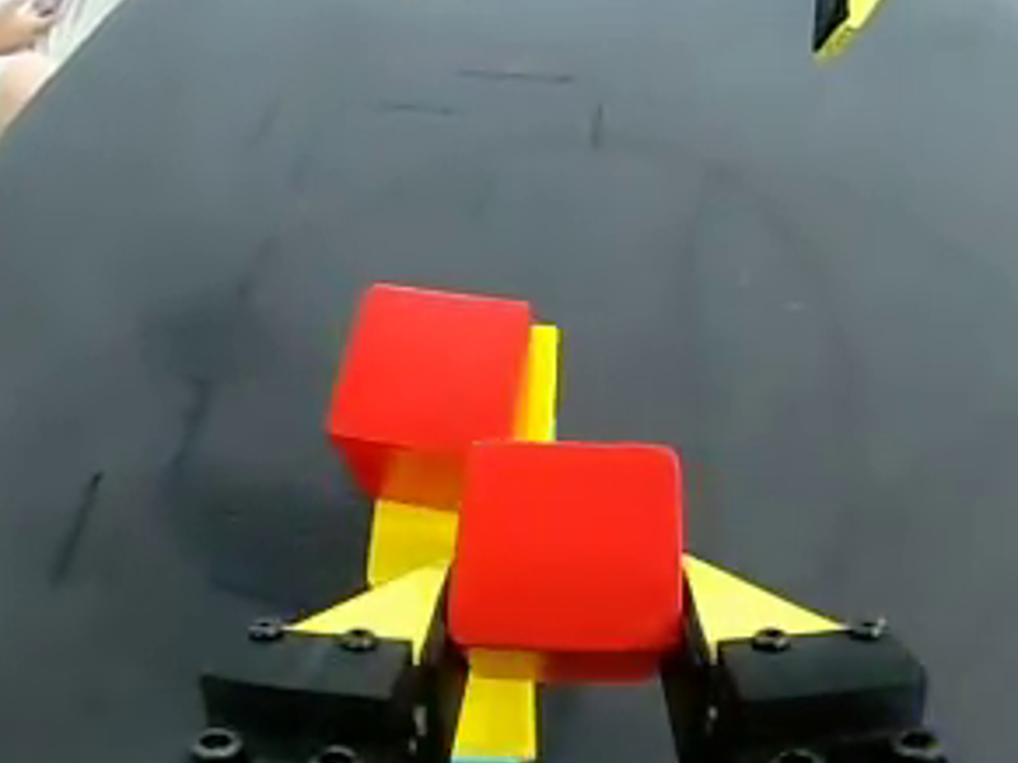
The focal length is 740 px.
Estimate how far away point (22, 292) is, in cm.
27.1
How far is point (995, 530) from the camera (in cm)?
22.3
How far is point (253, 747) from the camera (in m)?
0.063
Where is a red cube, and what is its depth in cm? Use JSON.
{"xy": [439, 358], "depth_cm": 12.3}
